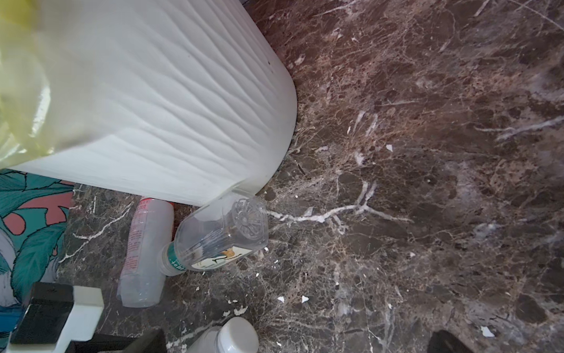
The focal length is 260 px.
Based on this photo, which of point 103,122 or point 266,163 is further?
point 266,163

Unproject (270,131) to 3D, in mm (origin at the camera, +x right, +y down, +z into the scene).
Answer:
(-12, -45, 296)

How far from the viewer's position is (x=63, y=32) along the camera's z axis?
0.15 meters

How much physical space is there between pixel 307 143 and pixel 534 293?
23.3 cm

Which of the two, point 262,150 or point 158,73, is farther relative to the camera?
point 262,150

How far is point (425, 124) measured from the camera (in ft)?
0.81

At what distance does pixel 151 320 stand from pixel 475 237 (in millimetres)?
416

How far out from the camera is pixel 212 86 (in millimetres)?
225

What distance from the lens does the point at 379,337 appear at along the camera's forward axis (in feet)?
0.71

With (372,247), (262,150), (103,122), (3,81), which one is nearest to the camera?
(3,81)

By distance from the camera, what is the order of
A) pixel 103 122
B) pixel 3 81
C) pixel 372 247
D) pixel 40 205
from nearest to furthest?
pixel 3 81
pixel 103 122
pixel 372 247
pixel 40 205

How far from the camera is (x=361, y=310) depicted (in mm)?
230

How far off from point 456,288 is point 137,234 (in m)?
0.37

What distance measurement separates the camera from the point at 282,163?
32.9 centimetres

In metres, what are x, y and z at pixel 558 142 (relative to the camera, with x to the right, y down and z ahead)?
(0.205, -0.023, 0.187)

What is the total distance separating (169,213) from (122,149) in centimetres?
20.7

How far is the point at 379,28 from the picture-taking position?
304 mm

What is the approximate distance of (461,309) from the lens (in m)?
0.19

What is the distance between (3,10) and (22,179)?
28.02 inches

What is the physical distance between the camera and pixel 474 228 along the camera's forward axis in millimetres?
201

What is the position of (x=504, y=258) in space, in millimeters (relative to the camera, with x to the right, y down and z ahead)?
(165, 57, 185)

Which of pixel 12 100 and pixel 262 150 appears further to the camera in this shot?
pixel 262 150
